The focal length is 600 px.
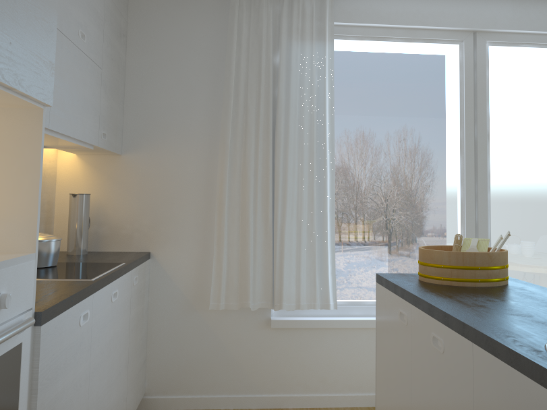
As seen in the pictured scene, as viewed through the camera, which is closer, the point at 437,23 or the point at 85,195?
the point at 85,195

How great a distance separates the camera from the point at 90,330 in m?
2.37

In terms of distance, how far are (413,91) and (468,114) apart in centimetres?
40

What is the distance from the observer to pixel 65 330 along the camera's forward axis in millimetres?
2043

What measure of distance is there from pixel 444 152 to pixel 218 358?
6.51ft

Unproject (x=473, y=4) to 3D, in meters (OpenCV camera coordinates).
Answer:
(1.36, -1.35, 3.88)

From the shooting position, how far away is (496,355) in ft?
4.86

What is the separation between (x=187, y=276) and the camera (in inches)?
150

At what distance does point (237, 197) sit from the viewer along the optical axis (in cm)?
375

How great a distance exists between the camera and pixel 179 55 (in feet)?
12.4

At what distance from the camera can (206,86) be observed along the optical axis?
381 cm

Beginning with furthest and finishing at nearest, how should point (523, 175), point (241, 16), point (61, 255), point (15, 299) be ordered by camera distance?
point (523, 175) > point (241, 16) > point (61, 255) > point (15, 299)

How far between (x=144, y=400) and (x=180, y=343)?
393 millimetres

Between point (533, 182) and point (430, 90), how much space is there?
37.1 inches

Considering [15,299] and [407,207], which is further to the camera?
[407,207]

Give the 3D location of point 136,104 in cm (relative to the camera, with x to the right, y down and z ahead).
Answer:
(-87, -64, 379)

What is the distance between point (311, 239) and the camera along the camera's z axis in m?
3.74

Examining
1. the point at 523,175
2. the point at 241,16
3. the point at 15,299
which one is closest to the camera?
the point at 15,299

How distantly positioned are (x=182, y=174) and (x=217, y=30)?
96cm

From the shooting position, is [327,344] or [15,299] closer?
[15,299]

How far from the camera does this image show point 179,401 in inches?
150

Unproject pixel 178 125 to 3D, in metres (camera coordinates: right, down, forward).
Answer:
(-0.61, -0.51, 3.80)

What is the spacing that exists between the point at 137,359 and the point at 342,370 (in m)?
1.27
